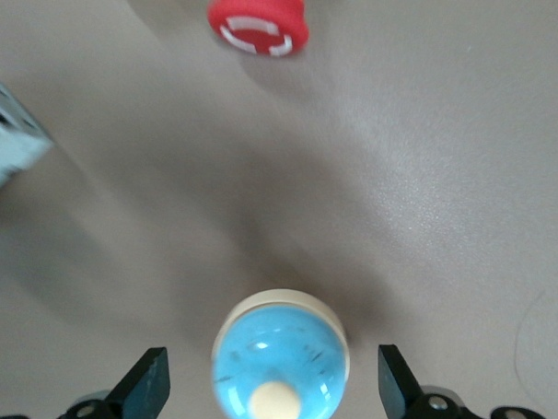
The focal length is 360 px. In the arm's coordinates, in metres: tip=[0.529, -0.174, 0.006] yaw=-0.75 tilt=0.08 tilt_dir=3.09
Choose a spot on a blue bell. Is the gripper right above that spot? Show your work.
Blue bell: at (280, 369)
Going straight down, the gripper lands at: (273, 352)
Error right in the image ≈ 0.006 m
Error up in the image ≈ 0.010 m (measured in the arm's xy plane; from this camera angle, the point appears below the landing spot)
Image right, in the arm's axes = (cos(yaw), sin(yaw)) = (cos(-0.75), sin(-0.75)) = (0.732, -0.682)
Image up, in the arm's axes = (-sin(yaw), cos(yaw)) = (0.682, 0.732)
Move = error right × image right + error up × image up = 0.006 × (0.732, -0.682) + 0.010 × (0.682, 0.732) = (0.011, 0.003) m
New position = tip + move = (0.529, -0.174) + (0.011, 0.003) = (0.540, -0.171) m
Length of the move = √(0.011² + 0.003²) = 0.011 m
Lined up (within 0.02 m)? 0.011 < 0.02, so yes
